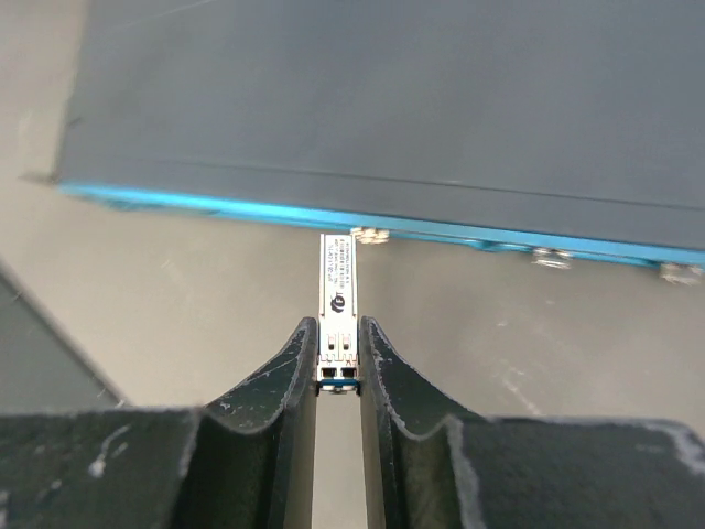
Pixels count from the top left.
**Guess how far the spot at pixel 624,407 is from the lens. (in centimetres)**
20.0 centimetres

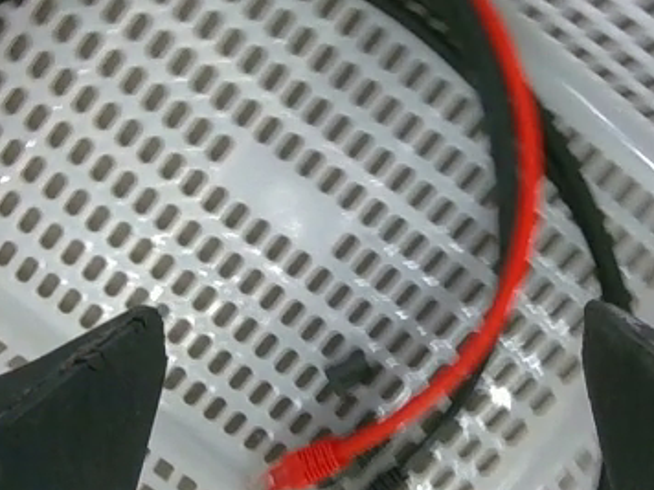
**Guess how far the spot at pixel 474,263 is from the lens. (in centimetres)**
25.9 centimetres

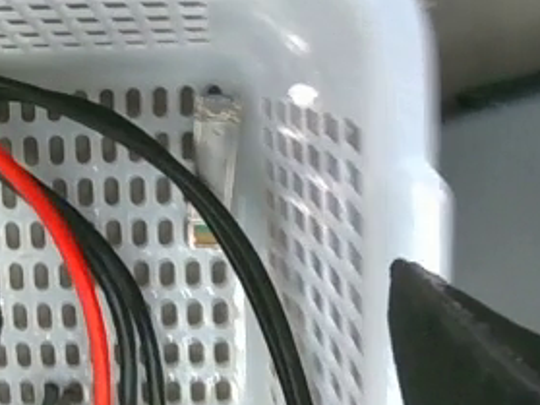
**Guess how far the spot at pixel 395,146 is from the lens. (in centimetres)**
17.0 centimetres

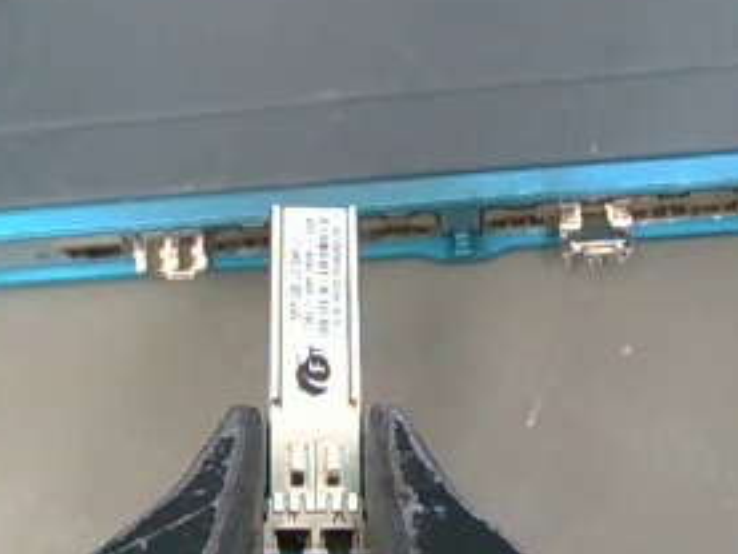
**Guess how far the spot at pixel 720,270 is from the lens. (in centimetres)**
21.9 centimetres

